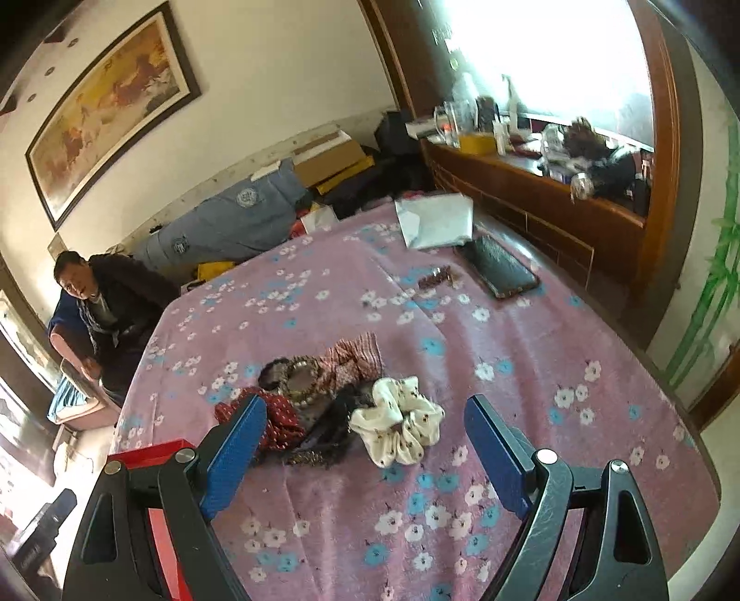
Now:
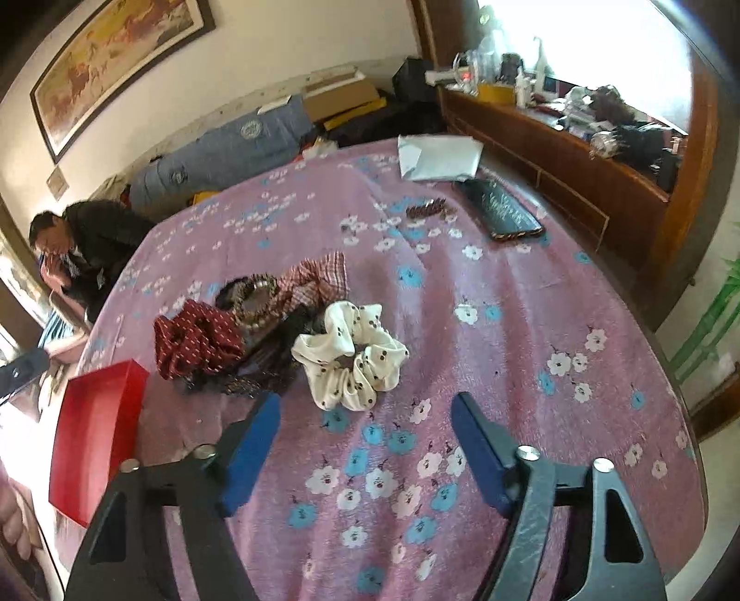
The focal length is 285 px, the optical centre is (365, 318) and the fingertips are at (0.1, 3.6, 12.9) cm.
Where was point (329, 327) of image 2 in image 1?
[378, 401]
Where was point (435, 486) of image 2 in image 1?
[482, 510]
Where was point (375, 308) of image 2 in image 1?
[413, 380]
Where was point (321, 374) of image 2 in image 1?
[378, 440]
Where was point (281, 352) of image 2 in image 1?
[337, 426]
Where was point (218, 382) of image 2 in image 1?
[282, 456]
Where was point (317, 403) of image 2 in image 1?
[376, 463]
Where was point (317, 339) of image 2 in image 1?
[370, 412]
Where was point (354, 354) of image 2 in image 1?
[402, 420]
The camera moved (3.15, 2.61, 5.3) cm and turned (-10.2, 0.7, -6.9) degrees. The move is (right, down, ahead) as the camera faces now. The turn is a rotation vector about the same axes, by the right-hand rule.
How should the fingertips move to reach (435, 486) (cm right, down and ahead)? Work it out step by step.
Same point in image 1: (482, 510)
Lens distortion: too large to triangulate
Estimated depth ≈ 16.5 cm
Right of the camera ≈ 4.8 cm
Down from the camera ≈ 11.4 cm
Offset = (right, down, depth) − fingertips = (4.8, 11.4, 16.5) − (0.1, 3.6, 12.9) = (4.7, 7.8, 3.6) cm
Between the fingers? no
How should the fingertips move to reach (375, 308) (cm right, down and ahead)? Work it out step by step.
Same point in image 1: (413, 380)
Lens distortion: small
With the camera's turn undone = (413, 380) rotated by (10.2, -0.7, 6.9) degrees = (404, 333)
Disparity in x = 404 − 375 = 29 px
Pixels from centre = 404 − 365 = 39 px
Depth = (focal length × move right − pixels from centre × move ahead) / disparity = (285 × 3.15 − 39 × 5.3) / 29 = (897.75 − 206.7) / 29 = 691.05 / 29 = 23.8 cm
Right of the camera = (x − centre x) × depth / focal length = (375 − 365) × 23.8 / 285 = 0.8 cm
Down from the camera = (y − centre y) × depth / focal length = (308 − 318) × 23.8 / 285 = -0.8 cm
Offset = (right, down, depth) − fingertips = (0.8, -0.8, 23.8) − (0.1, 3.6, 12.9) = (0.7, -4.4, 10.9) cm
Between the fingers? no
